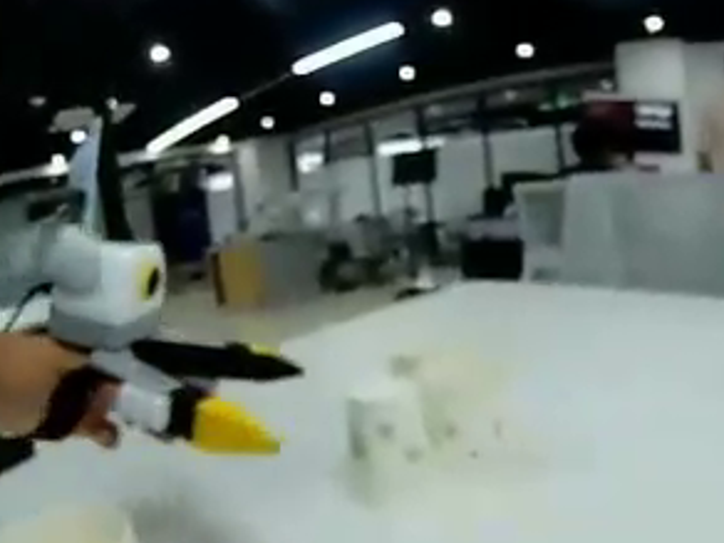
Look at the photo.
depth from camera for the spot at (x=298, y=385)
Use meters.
about 0.65 m
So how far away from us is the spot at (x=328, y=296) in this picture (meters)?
about 5.71 m
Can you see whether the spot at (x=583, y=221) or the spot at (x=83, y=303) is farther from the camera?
the spot at (x=583, y=221)
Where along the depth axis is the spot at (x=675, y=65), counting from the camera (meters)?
about 4.22 m
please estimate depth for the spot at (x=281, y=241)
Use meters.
about 5.73 m
